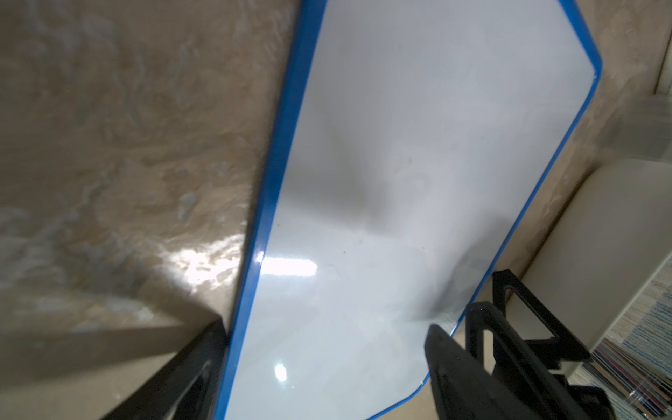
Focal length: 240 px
The extra depth of the spot at column 402, row 245 over the spot at column 56, row 352 is 2.2 inches.
distance from the spot at column 373, row 68 to the spot at column 402, row 245 is roughly 3.2 inches
The camera's distance to the spot at column 373, row 68 comes out to 2.9 inches.
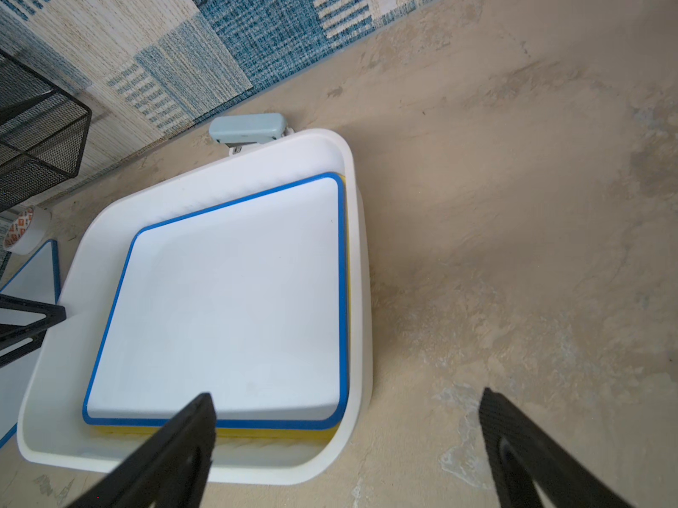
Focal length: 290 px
The extra depth of the spot at column 108, row 260 over the spot at column 282, row 315 is 3.9 inches.
distance from the spot at column 264, row 384 to the spot at column 657, row 81 is roughly 15.7 inches
The camera's distance to the spot at column 399, row 85 comes out to 13.2 inches.
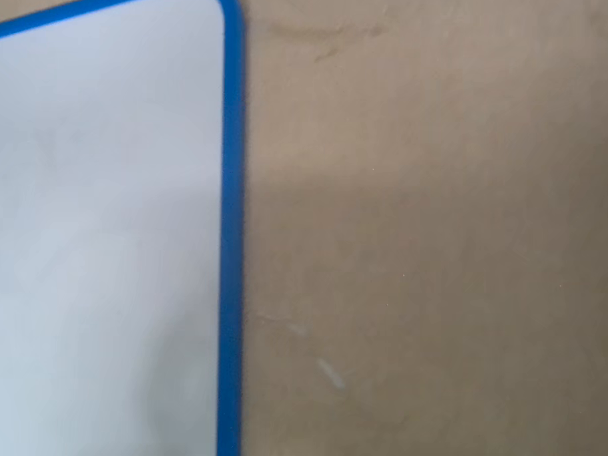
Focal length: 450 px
The extra depth of the spot at column 408, row 117 over the spot at column 498, row 438 is 0.9 inches.
distance from the spot at column 304, row 40 to the spot at column 230, row 440 is roughly 4.3 inches
The camera's distance to the spot at column 230, row 440 comes out to 4.7 inches.
